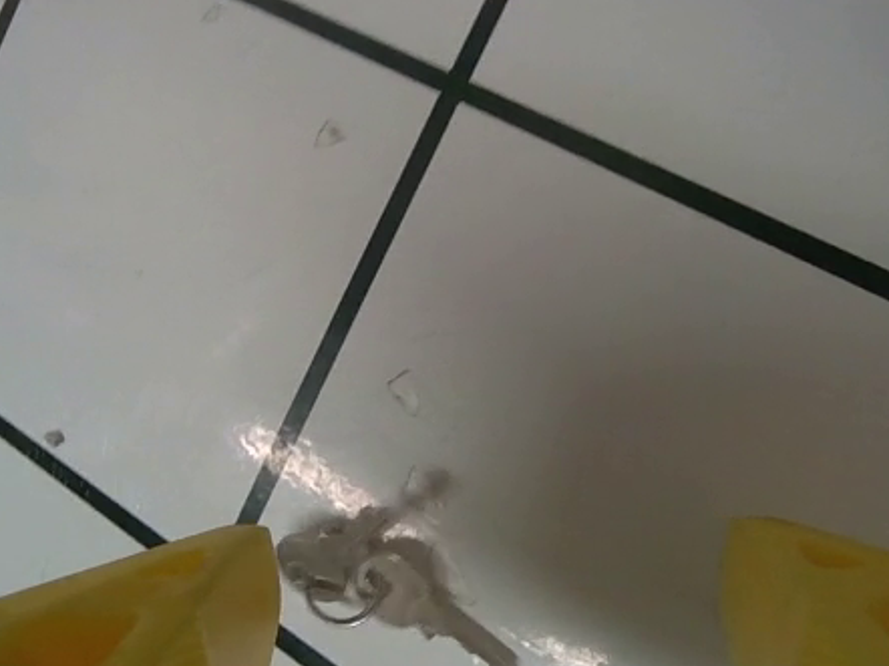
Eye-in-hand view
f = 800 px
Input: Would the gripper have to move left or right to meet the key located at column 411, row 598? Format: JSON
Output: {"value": "left"}
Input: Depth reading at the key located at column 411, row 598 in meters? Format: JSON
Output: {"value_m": 0.133}
